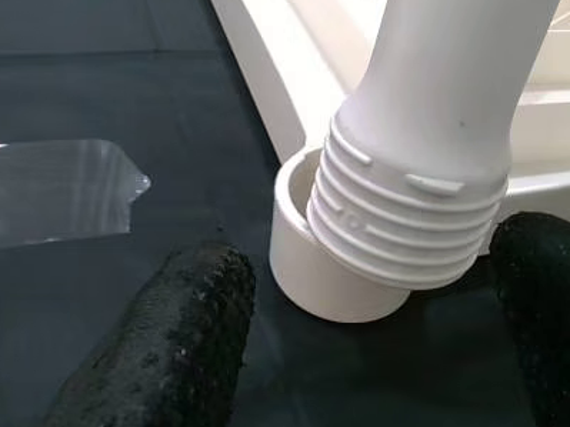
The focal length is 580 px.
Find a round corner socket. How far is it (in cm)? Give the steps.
Pixel: (312, 279)
Edge pixels: (275, 180), (366, 322)
Size in pixels = √((366 − 275)² + (322 − 180)²) = 169 px
Real size ≈ 5.1 cm
Distance = focal length × real size ÷ size in pixels = 580 × 5.1 ÷ 169 = 17.5 cm
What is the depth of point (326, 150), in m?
0.143
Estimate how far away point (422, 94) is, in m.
0.126
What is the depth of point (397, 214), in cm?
13.5
